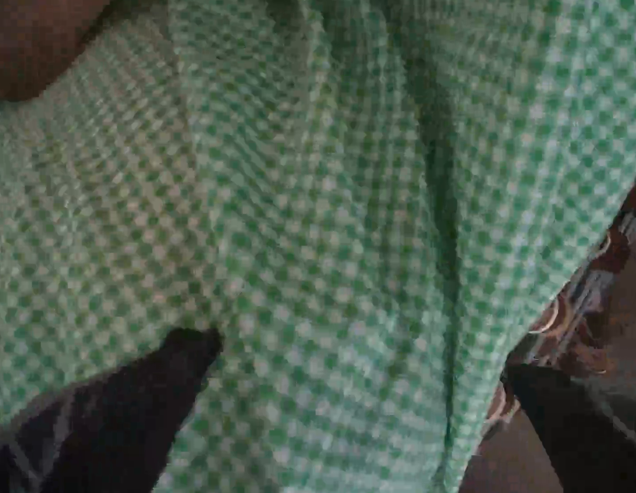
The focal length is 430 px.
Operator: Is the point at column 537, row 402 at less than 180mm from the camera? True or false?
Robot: True
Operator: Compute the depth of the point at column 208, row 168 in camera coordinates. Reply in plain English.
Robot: Around 110mm.
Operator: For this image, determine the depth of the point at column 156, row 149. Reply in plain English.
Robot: It's 125mm away.
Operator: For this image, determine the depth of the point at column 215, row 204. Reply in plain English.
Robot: The point at column 215, row 204 sits about 106mm away.
